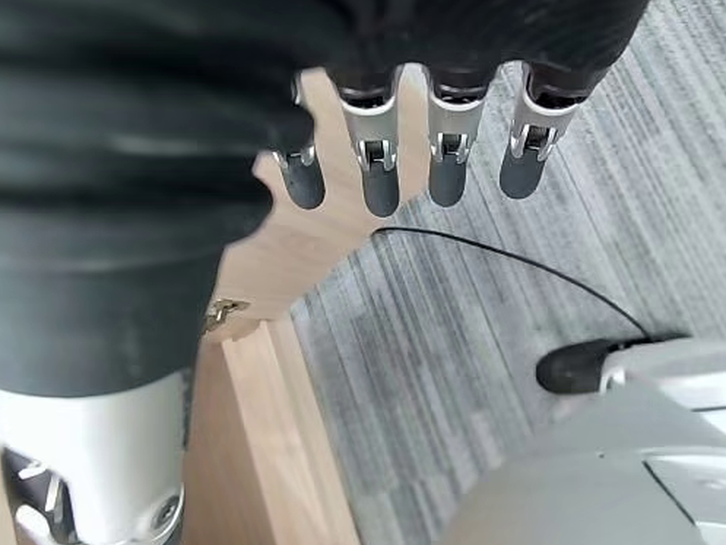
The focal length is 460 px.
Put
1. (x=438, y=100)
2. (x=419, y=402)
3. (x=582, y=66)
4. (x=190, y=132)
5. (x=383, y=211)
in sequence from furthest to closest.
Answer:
(x=419, y=402)
(x=383, y=211)
(x=438, y=100)
(x=582, y=66)
(x=190, y=132)

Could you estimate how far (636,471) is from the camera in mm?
180

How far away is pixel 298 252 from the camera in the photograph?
26.15 inches

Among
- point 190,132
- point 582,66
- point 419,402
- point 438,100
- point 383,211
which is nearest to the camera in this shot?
point 190,132

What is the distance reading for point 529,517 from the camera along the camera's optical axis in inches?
6.16

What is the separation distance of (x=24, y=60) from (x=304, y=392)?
76.1 centimetres

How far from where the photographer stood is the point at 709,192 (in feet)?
1.89

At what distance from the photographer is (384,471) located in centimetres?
71.0

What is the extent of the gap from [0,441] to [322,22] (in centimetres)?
6.7

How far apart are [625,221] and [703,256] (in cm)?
9.7

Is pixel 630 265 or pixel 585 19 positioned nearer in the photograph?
pixel 585 19

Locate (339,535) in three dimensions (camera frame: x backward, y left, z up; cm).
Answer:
(-67.5, 3.6, -40.1)

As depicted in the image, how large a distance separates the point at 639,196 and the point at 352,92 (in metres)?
0.62

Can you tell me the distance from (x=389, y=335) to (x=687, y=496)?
22.89 inches

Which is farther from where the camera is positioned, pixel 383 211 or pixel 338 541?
pixel 338 541

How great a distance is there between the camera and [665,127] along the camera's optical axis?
60.5 cm

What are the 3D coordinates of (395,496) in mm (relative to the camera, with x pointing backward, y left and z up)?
(-696, -50, -349)

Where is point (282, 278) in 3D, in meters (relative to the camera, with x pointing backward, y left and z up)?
(-0.700, 0.123, -0.009)

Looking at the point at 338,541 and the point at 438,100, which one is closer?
the point at 438,100

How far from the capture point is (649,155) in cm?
60.9

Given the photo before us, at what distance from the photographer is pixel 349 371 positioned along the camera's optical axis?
0.76 metres

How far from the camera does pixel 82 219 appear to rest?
0.153 feet

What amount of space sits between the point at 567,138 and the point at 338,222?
0.34 m
